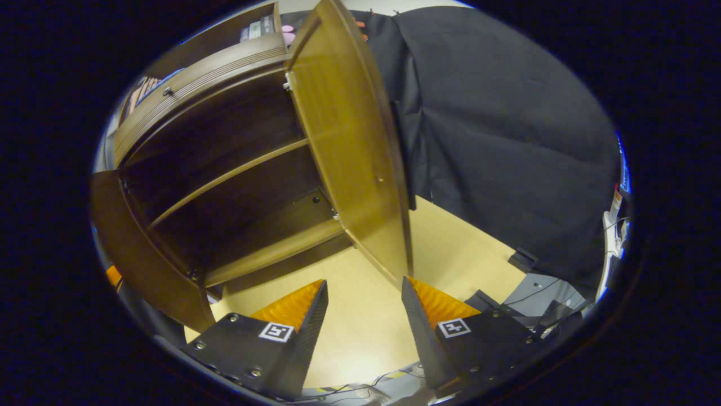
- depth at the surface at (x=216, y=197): 0.520 meters
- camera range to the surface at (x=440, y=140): 0.789 meters
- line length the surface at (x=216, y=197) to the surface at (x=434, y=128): 1.044 meters
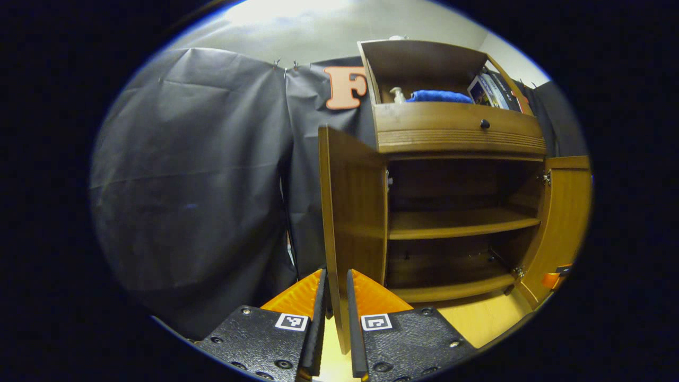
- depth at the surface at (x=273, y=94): 0.631 meters
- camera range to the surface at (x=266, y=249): 0.554 meters
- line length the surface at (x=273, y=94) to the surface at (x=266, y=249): 0.777 meters
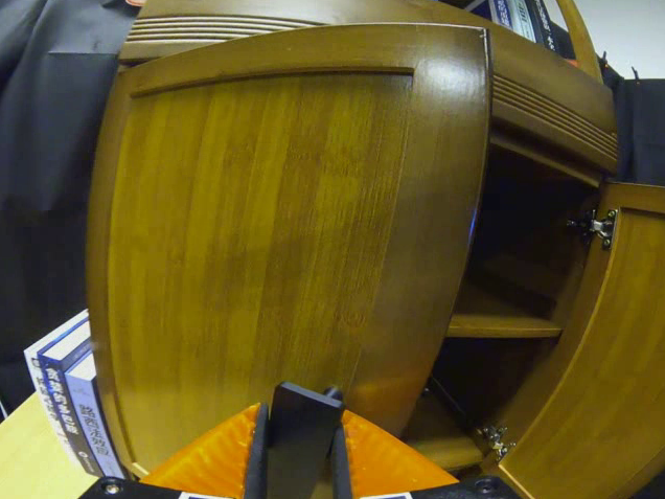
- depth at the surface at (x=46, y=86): 0.362 meters
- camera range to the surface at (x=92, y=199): 0.214 meters
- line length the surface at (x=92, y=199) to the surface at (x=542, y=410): 0.578 meters
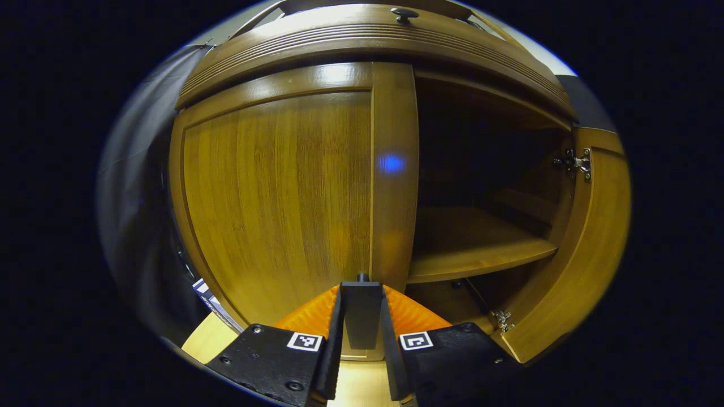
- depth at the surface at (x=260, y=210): 0.130 meters
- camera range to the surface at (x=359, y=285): 0.118 meters
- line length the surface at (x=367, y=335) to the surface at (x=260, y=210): 0.161 meters
